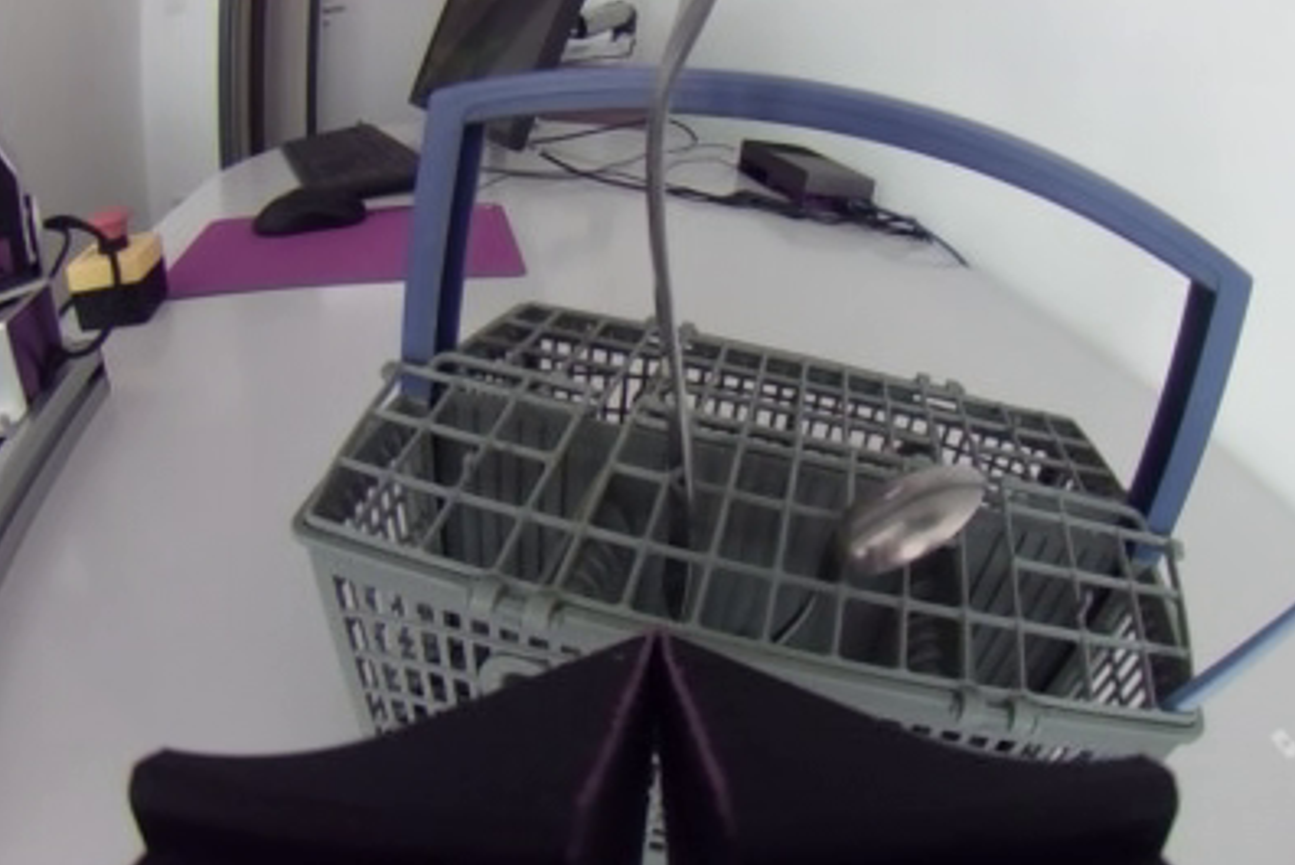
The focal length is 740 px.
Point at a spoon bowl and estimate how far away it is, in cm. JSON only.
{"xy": [911, 517], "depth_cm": 14.9}
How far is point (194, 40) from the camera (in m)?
1.975
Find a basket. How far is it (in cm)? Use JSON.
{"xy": [497, 527], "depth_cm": 16.3}
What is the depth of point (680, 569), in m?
0.159
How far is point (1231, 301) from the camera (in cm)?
14.0
